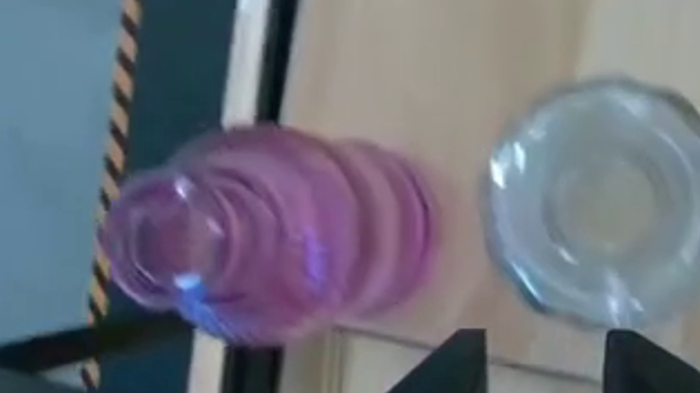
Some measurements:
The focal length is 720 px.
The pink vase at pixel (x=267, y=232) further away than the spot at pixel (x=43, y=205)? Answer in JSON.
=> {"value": false}
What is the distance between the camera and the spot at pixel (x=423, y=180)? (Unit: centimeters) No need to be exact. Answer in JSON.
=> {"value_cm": 27}
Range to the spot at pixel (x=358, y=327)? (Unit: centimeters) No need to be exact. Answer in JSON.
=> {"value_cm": 28}
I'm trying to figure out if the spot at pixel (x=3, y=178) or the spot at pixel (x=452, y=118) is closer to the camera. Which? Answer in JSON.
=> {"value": "spot at pixel (x=452, y=118)"}
